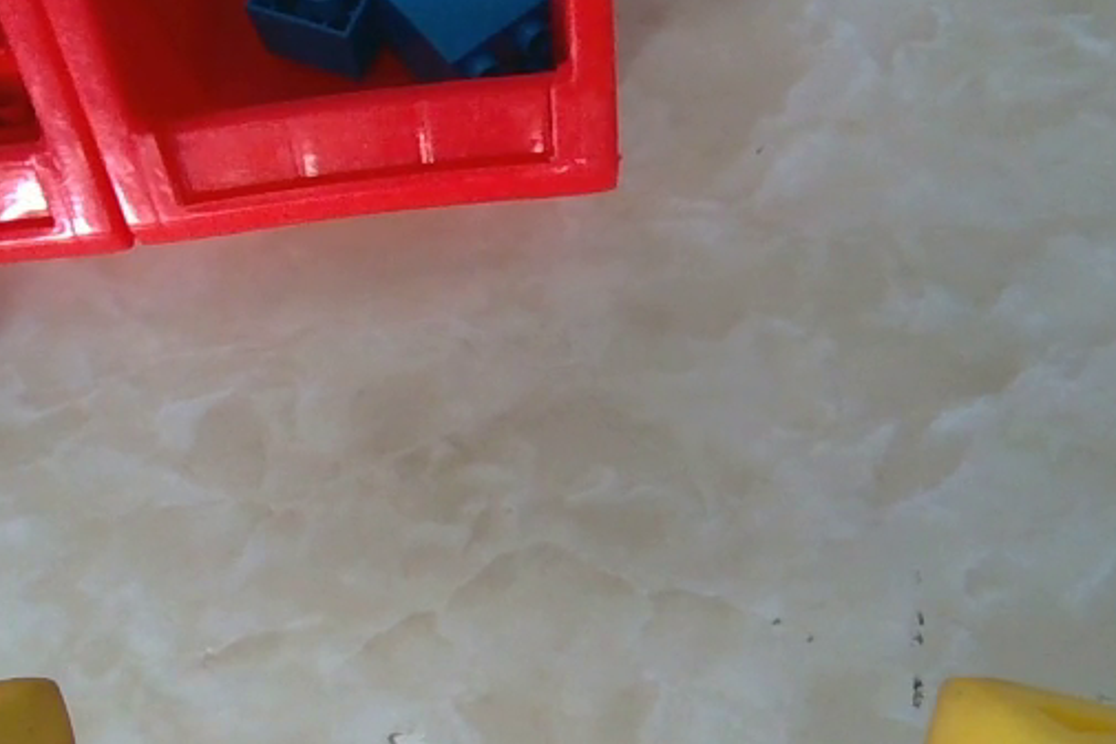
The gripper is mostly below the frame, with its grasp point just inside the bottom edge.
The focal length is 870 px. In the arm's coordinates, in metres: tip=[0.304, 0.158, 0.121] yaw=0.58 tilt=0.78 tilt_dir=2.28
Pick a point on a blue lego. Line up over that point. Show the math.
Blue lego: at (462, 9)
Going straight down, the gripper lands at: (556, 700)
Error right in the image ≈ -0.017 m
Error up in the image ≈ 0.165 m
Image right, in the arm's axes = (cos(yaw), sin(yaw)) = (cos(0.58), sin(0.58)) = (0.836, 0.548)
Image up, in the arm's axes = (-sin(yaw), cos(yaw)) = (-0.548, 0.836)
Move = error right × image right + error up × image up = -0.017 × (0.836, 0.548) + 0.165 × (-0.548, 0.836) = (-0.105, 0.129) m
Target = tip + move = (0.304, 0.158) + (-0.105, 0.129) = (0.199, 0.287) m
Distance to move = √((-0.105)² + 0.129²) = 0.166 m
Lined up before moving (within 0.02 m)? 0.166 ≥ 0.02, so no
